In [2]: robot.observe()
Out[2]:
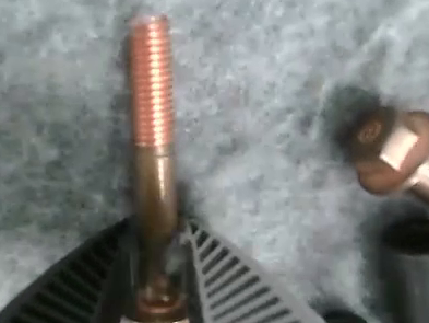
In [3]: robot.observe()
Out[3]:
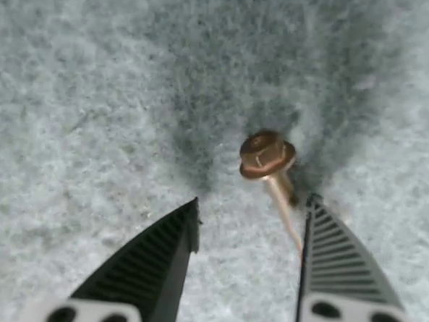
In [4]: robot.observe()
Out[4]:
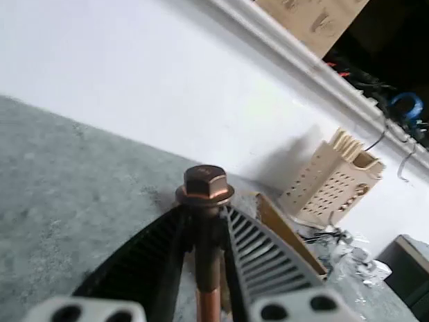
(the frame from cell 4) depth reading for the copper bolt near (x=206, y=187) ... 0.117 metres.
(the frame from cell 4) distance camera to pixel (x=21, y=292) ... 0.213 metres.
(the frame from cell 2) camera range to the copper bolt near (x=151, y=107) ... 0.104 metres.
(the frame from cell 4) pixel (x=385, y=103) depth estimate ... 0.741 metres.
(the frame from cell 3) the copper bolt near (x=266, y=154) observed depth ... 0.115 metres.
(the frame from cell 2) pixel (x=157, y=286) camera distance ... 0.117 metres.
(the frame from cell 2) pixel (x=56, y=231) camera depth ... 0.113 metres.
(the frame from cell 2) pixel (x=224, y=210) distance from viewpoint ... 0.114 metres.
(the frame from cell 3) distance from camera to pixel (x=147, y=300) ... 0.084 metres.
